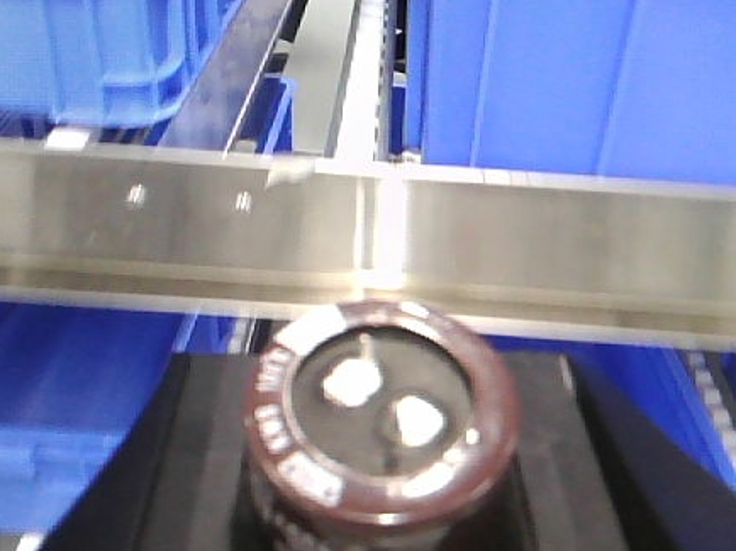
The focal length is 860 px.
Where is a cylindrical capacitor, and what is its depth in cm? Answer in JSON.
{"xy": [384, 407], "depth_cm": 8.8}
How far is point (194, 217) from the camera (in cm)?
43.6
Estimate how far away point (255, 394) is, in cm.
8.8
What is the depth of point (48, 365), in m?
0.95
